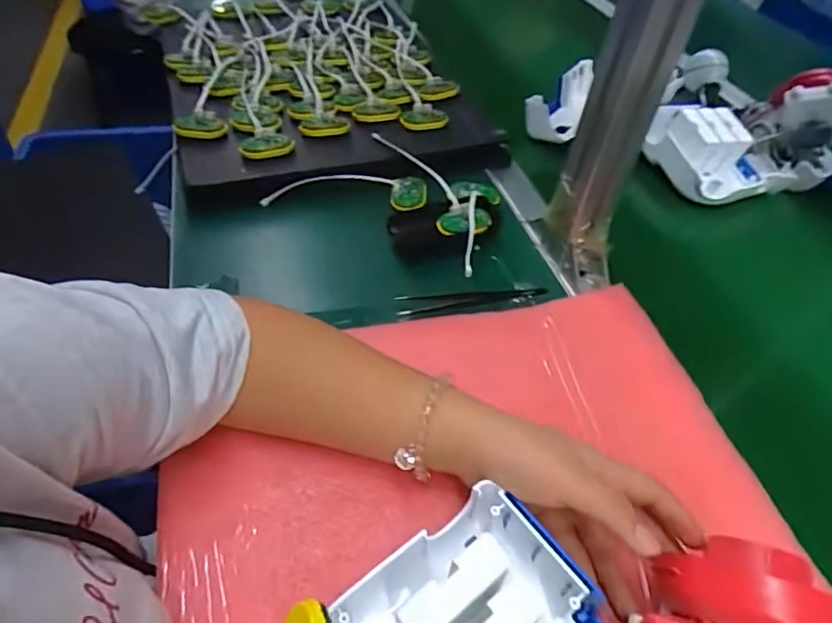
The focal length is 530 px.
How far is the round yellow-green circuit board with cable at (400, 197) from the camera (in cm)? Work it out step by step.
Edges: (262, 198), (426, 204)
Real size ≈ 17.6 cm
Size in the image = √((426 - 262)² + (204 - 198)²) = 164 px
Depth = focal length × real size / size in the image = 530 × 17.6 / 164 = 56.9 cm
